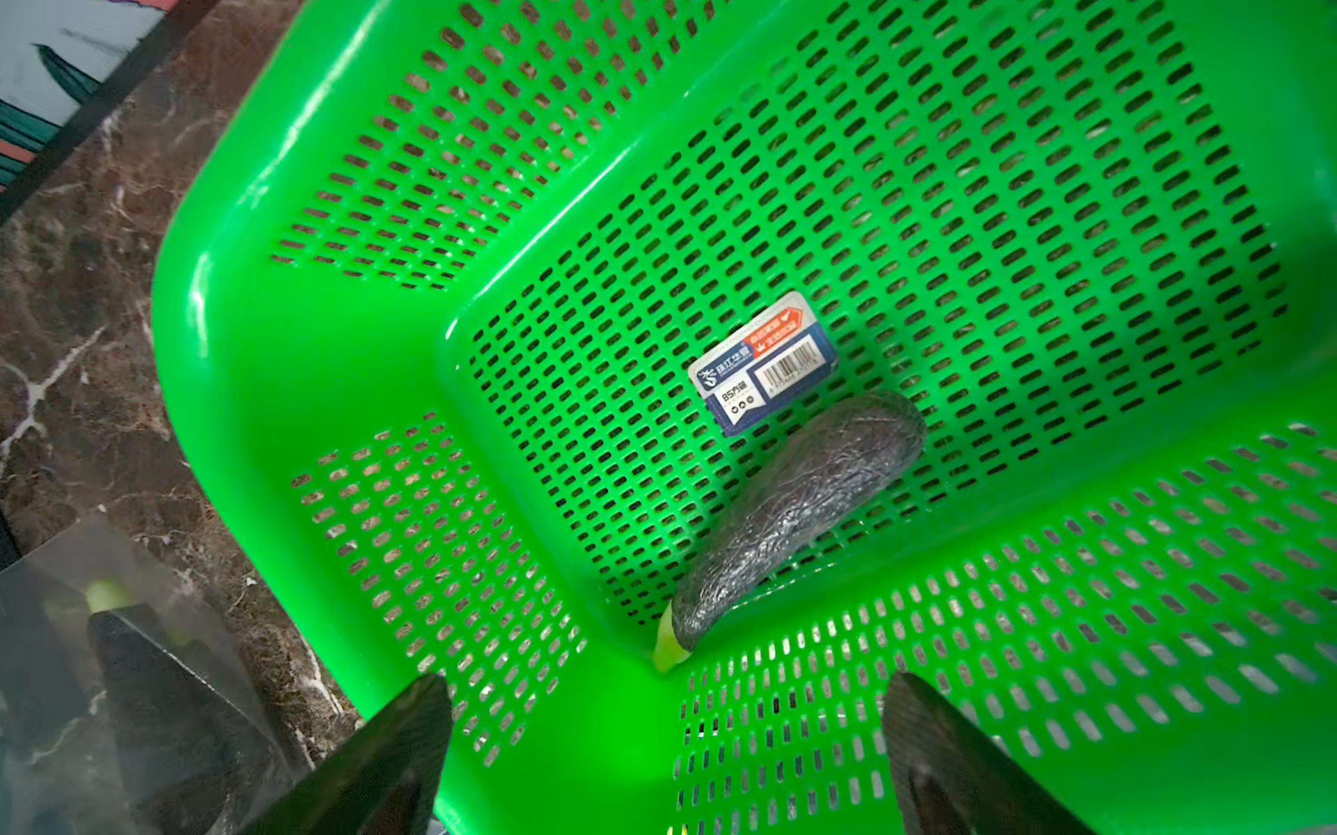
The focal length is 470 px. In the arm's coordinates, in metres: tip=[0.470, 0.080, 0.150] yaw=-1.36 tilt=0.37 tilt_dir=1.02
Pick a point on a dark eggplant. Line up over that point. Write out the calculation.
Dark eggplant: pixel (797, 504)
Going straight down, the gripper lands at: (732, 508)
Offset right in the image ≈ 0.026 m
Offset up in the image ≈ 0.007 m
Image right, in the arm's axes = (cos(yaw), sin(yaw)) = (cos(-1.36), sin(-1.36)) = (0.209, -0.978)
Image up, in the arm's axes = (-sin(yaw), cos(yaw)) = (0.978, 0.209)
Move = offset right * image right + offset up * image up = 0.026 * (0.209, -0.978) + 0.007 * (0.978, 0.209) = (0.012, -0.024) m
New position = tip + move = (0.470, 0.080) + (0.012, -0.024) = (0.482, 0.056) m
Distance to move = sqrt(0.012^2 + (-0.024)^2) = 0.027 m
Lined up before moving (within 0.02 m)? 0.027 >= 0.02, so no
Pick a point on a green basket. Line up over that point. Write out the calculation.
Green basket: pixel (240, 363)
Going straight down, the gripper lands at: (732, 508)
Offset right in the image ≈ -0.160 m
Offset up in the image ≈ 0.056 m
Image right, in the arm's axes = (cos(yaw), sin(yaw)) = (cos(-1.36), sin(-1.36)) = (0.209, -0.978)
Image up, in the arm's axes = (-sin(yaw), cos(yaw)) = (0.978, 0.209)
Move = offset right * image right + offset up * image up = -0.160 * (0.209, -0.978) + 0.056 * (0.978, 0.209) = (0.021, 0.168) m
New position = tip + move = (0.470, 0.080) + (0.021, 0.168) = (0.491, 0.248) m
Distance to move = sqrt(0.021^2 + 0.168^2) = 0.169 m
Lined up before moving (within 0.02 m)? 0.169 >= 0.02, so no
